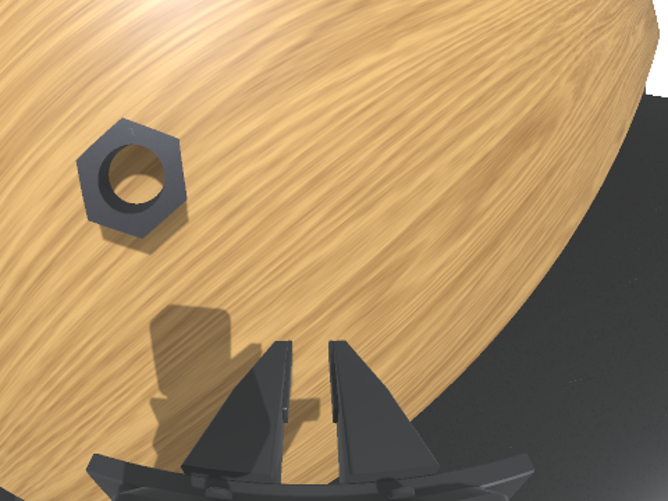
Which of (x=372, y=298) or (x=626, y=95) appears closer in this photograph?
(x=372, y=298)

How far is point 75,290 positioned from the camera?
11.2 cm

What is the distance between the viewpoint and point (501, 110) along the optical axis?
0.642 feet

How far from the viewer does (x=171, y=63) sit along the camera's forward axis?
104mm

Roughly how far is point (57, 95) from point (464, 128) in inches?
8.42

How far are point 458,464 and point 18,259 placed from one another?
532 mm

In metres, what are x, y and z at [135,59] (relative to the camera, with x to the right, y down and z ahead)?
(-0.077, -0.077, 0.096)

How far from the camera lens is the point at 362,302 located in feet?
0.616

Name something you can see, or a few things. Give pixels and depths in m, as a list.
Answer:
- nut [103, 192]: 0.095 m

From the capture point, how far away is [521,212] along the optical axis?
0.240 metres

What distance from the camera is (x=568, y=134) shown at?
252 mm

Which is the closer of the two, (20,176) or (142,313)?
(20,176)

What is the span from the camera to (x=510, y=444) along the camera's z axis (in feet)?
1.202

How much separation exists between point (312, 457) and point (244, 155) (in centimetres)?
22.4

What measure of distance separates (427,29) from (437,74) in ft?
0.089

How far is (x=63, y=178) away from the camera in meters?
0.097

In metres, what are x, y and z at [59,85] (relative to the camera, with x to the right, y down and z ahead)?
(-0.107, -0.066, 0.084)

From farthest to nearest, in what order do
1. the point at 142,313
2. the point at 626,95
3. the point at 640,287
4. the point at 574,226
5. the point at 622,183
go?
the point at 622,183
the point at 640,287
the point at 626,95
the point at 574,226
the point at 142,313
